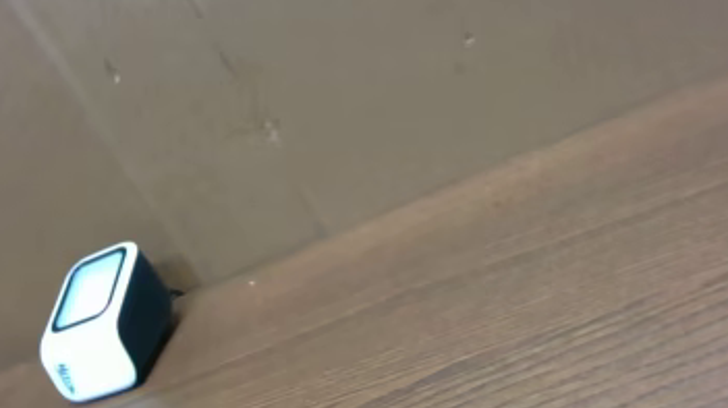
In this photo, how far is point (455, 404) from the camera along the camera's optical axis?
37.0 centimetres

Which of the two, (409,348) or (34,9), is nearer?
(409,348)

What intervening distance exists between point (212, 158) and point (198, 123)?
0.036 metres

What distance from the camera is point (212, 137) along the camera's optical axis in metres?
0.626

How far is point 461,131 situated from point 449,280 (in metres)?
0.171

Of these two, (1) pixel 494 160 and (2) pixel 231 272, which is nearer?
(1) pixel 494 160

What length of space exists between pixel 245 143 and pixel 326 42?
0.121 meters

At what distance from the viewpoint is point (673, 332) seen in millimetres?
344

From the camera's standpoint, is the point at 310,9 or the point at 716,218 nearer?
the point at 716,218

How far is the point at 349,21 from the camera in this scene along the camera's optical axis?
0.570 metres

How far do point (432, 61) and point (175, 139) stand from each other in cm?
24.6

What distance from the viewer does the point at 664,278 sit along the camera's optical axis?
1.255 ft

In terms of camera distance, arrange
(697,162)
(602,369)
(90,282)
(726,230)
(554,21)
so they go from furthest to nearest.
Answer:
1. (90,282)
2. (554,21)
3. (697,162)
4. (726,230)
5. (602,369)

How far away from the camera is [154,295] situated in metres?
0.617

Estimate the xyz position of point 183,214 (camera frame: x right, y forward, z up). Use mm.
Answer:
(-179, 665, -11)

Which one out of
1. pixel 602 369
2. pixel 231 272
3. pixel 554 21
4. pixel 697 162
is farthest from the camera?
pixel 231 272

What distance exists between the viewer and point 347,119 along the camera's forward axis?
1.996ft

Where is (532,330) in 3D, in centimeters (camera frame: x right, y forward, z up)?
(9.9, 39.7, -7.5)

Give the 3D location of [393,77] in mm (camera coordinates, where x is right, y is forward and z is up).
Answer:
(24, 588, 107)

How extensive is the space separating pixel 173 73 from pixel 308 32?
12.8 centimetres

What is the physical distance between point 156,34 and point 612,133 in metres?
0.396

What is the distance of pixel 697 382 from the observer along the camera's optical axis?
31.0 cm

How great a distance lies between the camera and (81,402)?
589mm
